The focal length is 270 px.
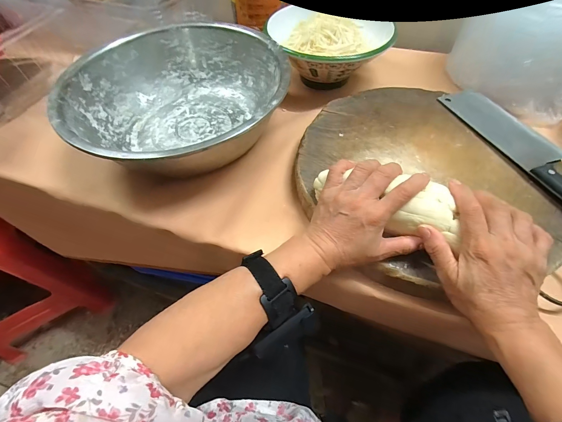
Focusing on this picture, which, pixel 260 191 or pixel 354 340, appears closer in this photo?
pixel 260 191

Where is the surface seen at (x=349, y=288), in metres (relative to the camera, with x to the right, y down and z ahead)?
(0.084, 0.096, 0.339)

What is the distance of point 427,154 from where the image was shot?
0.394 m

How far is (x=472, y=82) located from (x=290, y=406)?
0.633 m

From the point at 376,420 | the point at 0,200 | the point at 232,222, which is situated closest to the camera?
the point at 232,222

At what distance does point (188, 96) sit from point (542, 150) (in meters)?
0.597

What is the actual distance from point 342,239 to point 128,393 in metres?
0.212

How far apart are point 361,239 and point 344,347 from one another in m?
0.789

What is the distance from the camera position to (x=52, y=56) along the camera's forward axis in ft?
2.099

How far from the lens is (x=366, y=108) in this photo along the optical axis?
45.4cm

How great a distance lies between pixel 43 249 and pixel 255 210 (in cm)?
78.0

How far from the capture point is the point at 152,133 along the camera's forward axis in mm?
495

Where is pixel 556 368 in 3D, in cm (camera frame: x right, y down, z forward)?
(21.0, 12.0, 21.0)

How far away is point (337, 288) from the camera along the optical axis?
0.342 m

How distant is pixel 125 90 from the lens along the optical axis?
50.6 centimetres

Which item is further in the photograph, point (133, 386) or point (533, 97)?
point (533, 97)

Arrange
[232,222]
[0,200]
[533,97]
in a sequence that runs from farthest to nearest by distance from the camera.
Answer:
[0,200] > [533,97] > [232,222]

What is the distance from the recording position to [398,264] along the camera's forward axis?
0.303 metres

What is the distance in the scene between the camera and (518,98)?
0.470 metres

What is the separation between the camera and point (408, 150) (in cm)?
39.7

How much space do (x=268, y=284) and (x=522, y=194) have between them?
1.134 feet

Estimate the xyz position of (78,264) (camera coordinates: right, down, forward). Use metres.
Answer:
(-0.670, 0.175, 0.909)
